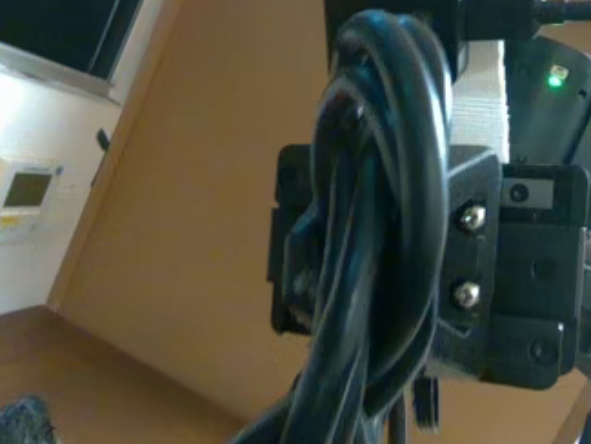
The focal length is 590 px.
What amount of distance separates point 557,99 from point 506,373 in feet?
0.42

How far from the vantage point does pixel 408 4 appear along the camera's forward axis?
0.608ft

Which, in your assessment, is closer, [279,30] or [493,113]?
[493,113]

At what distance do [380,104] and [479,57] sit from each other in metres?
0.10

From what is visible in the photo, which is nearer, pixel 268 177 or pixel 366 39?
pixel 366 39

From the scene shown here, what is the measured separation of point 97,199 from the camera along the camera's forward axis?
3.335 ft

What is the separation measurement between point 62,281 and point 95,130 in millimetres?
274

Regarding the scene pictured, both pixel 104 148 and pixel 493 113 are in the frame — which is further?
pixel 104 148

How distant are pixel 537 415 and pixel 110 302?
70.8cm

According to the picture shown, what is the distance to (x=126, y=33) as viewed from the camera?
0.99 meters

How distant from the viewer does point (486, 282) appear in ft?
0.56

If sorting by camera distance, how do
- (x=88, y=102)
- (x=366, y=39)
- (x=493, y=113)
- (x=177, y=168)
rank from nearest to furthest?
(x=366, y=39), (x=493, y=113), (x=88, y=102), (x=177, y=168)

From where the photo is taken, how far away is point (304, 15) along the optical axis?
0.91m

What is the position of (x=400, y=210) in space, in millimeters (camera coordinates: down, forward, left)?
(-2, 100, -18)

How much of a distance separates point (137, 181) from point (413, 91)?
0.95 metres

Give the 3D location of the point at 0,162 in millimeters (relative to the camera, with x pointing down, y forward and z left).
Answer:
(-77, 788, 383)

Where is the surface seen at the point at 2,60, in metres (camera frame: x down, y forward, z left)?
(-0.204, 0.766, 0.370)

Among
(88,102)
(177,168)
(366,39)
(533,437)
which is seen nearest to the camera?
(366,39)

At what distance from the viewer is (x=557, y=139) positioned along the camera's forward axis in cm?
24.8

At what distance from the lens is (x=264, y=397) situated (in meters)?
0.95

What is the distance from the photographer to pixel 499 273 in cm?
18.5

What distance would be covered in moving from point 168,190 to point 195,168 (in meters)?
0.06

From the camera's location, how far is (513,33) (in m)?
0.18
